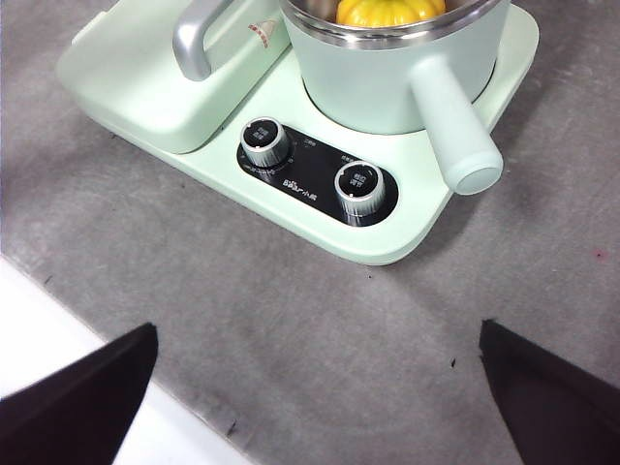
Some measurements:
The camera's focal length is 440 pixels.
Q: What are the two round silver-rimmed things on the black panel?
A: They are control knobs for the cooking appliance.
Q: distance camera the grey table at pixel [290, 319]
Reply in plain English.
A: Along the camera's viewing axis, the grey table at pixel [290, 319] is 0.334 m out.
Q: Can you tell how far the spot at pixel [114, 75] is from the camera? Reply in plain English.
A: From the viewpoint of this photo, the spot at pixel [114, 75] is 0.362 m away.
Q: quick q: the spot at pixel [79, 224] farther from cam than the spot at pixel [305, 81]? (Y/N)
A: Y
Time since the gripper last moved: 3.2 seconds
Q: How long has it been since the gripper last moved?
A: It has been 3.2 seconds since the gripper last moved.
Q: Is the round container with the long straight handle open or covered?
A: Open, with no lid on
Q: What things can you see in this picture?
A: Mint green cooker, pot, yellow pumpkin-like object, control knobs, grey surface, dark gripper fingers
